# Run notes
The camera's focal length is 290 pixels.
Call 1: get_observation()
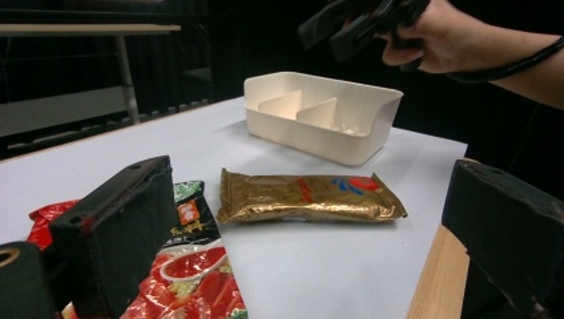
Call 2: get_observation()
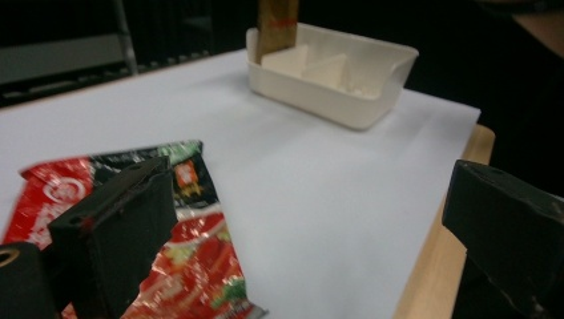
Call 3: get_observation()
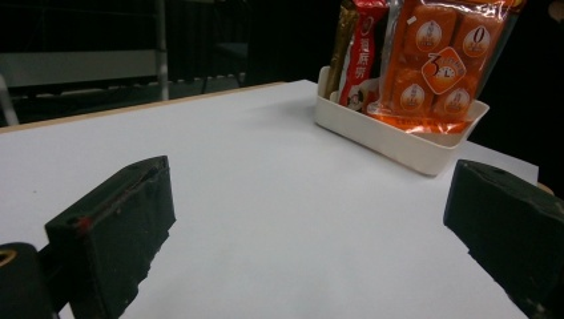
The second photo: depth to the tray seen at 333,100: 388 mm.
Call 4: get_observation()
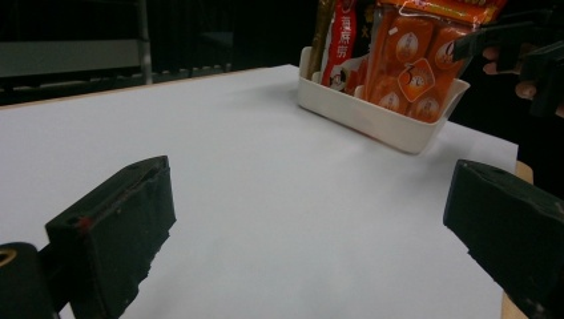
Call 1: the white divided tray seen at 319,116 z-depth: 490 mm.
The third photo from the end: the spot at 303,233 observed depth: 245 mm.
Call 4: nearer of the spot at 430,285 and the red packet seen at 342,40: The spot at 430,285.
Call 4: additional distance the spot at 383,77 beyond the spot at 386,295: 192 mm.
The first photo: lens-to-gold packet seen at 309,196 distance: 302 mm.
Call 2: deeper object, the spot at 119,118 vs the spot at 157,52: The spot at 157,52.
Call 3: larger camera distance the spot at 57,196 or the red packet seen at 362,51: The red packet seen at 362,51.
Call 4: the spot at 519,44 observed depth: 304 mm.
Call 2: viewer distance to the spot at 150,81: 488 mm.
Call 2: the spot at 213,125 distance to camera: 384 mm.
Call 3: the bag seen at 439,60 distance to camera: 381 mm.
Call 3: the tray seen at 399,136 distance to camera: 398 mm.
